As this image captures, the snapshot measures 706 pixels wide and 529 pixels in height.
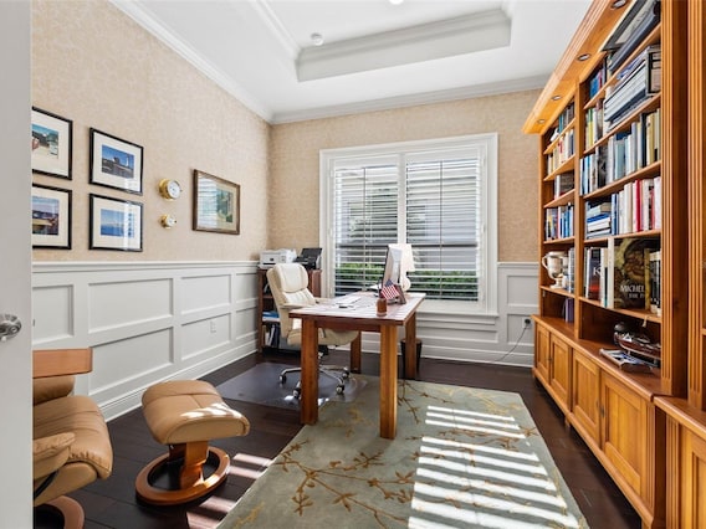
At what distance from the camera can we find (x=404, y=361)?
3350 mm

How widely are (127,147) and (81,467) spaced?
2187 millimetres

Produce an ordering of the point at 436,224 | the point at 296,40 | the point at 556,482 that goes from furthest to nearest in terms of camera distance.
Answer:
the point at 436,224 → the point at 296,40 → the point at 556,482

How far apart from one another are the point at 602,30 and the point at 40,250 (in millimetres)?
3391

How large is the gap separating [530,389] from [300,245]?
2.92m

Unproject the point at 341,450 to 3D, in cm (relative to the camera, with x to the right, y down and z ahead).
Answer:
(-7, 108, 203)

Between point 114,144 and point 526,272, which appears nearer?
point 114,144

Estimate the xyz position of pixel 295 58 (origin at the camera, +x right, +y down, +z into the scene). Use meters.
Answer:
(-0.59, -2.08, 3.50)

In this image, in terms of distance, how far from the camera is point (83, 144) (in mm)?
2229

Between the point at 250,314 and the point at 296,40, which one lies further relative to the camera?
the point at 250,314

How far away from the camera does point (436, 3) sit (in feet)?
9.39

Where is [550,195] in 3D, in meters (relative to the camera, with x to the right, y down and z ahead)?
(1.79, -0.63, 3.20)

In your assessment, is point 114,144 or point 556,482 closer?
point 556,482

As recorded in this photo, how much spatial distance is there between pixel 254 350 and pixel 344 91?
3132mm

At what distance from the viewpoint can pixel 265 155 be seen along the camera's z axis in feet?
14.4

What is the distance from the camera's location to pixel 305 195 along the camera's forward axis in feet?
14.4

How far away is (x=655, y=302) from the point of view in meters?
1.73

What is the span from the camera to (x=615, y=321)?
7.59ft

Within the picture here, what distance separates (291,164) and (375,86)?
141 centimetres

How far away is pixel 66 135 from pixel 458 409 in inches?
126

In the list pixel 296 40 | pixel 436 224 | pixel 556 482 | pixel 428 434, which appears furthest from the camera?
pixel 436 224

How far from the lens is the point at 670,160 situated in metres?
1.38

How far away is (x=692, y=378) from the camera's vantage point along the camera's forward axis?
1.29 meters
